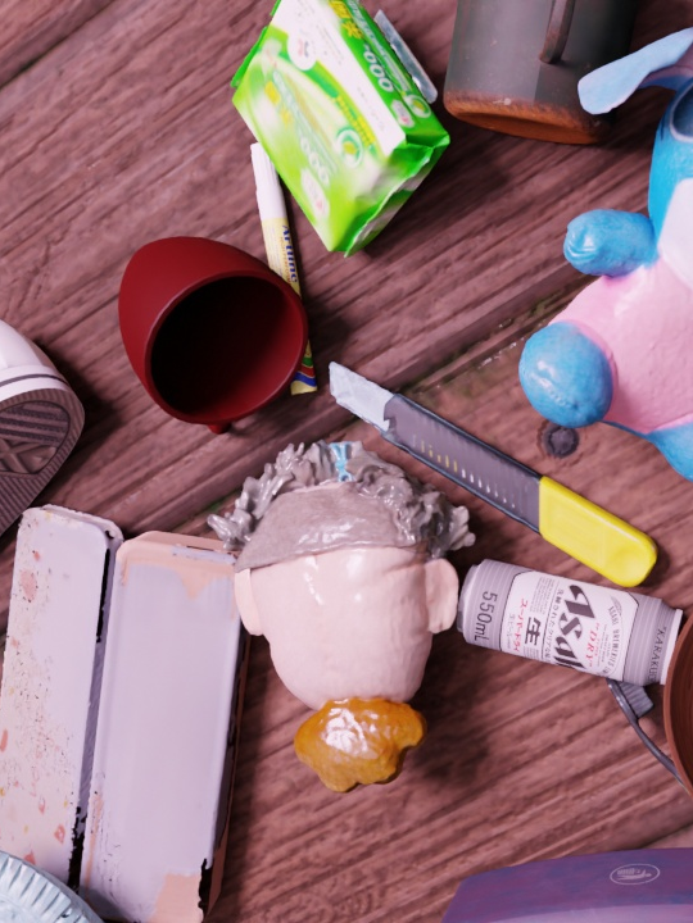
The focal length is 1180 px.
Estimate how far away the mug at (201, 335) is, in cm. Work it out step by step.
Edge pixels: (212, 239), (212, 431)
Real span: about 10.0 cm
Span in pixels = 431 - 239 = 192 px
Depth = focal length * real span / span in pixels = 1180 * 10.0 / 192 = 61.5 cm
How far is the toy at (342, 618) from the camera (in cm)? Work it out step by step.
Edge pixels: (340, 442), (340, 791)
Real span: about 17.4 cm
Span in pixels = 791 - 442 = 349 px
Depth = focal length * real span / span in pixels = 1180 * 17.4 / 349 = 58.8 cm
